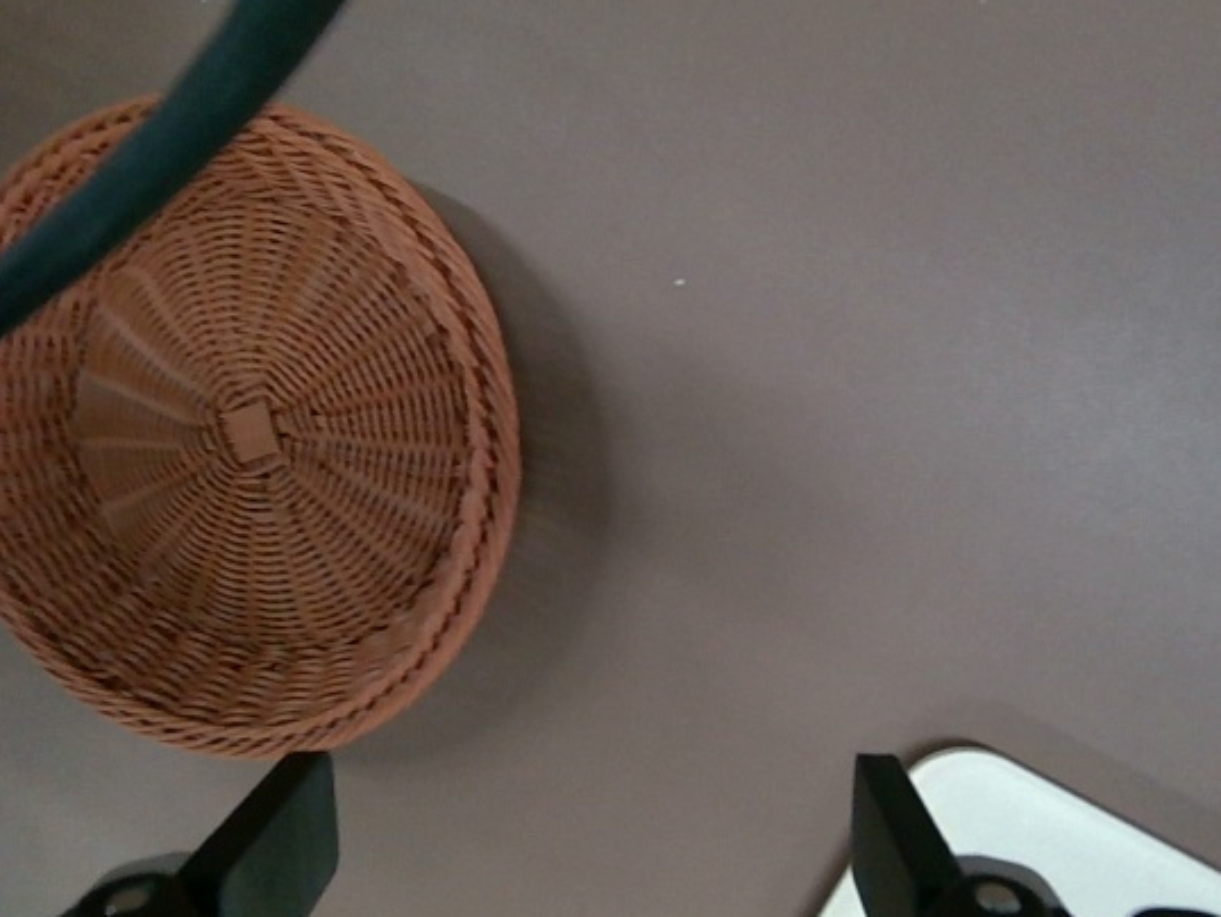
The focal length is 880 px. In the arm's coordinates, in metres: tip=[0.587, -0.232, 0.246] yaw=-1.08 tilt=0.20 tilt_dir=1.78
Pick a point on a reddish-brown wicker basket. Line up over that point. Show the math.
Reddish-brown wicker basket: pixel (234, 468)
Going straight down, the gripper lands at: (742, 537)
Gap right in the image ~ -0.246 m
Gap up in the image ~ 0.032 m
Image right, in the arm's axes = (cos(yaw), sin(yaw)) = (cos(-1.08), sin(-1.08)) = (0.471, -0.882)
Image up, in the arm's axes = (-sin(yaw), cos(yaw)) = (0.882, 0.471)
Move = gap right * image right + gap up * image up = -0.246 * (0.471, -0.882) + 0.032 * (0.882, 0.471) = (-0.088, 0.232) m
Target = tip + move = (0.587, -0.232) + (-0.088, 0.232) = (0.499, 0.000) m
Distance to move = sqrt((-0.088)**2 + 0.232**2) = 0.248 m
Lined up to begin with (within 0.02 m)? 0.248 >= 0.02, so no
